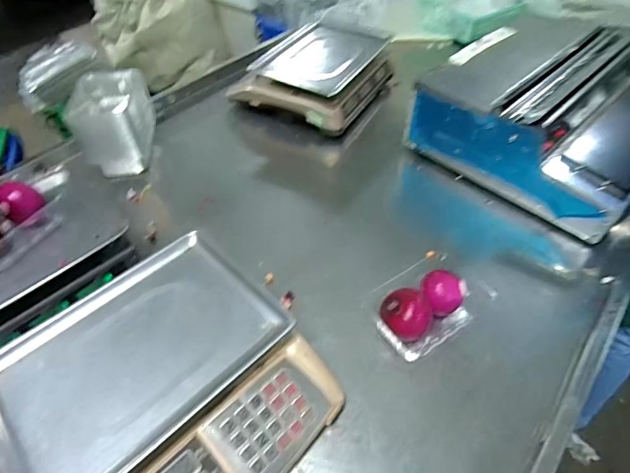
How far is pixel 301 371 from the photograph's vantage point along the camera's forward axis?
0.535 m

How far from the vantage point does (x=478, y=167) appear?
0.797 m

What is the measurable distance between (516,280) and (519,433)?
23.3cm

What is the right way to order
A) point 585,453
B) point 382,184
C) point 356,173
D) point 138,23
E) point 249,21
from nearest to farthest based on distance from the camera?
point 382,184
point 356,173
point 585,453
point 138,23
point 249,21

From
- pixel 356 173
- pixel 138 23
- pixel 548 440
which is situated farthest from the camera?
pixel 138 23

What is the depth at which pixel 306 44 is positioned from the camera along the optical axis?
3.339 feet

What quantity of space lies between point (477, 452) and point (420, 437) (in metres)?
0.071

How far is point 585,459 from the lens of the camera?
116.9 cm

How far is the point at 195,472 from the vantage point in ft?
1.520

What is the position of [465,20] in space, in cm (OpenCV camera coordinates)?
(44.5, -63.8, 119.0)

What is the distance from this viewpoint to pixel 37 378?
48.9cm

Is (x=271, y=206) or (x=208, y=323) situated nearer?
(x=208, y=323)

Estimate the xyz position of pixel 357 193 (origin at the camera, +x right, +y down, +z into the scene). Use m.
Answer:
(0.092, -0.092, 0.863)

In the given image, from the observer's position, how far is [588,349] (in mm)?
566

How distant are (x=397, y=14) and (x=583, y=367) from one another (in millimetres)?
1134

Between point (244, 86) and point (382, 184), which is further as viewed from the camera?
point (244, 86)

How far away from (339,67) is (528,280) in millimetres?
625

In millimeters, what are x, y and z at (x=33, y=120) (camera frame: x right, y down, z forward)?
(-1327, -547, 1903)

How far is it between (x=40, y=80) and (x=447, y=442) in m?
2.125

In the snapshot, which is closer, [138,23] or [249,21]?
[138,23]

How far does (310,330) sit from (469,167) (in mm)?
465

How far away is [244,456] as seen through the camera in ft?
1.578

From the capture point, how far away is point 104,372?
1.628 ft
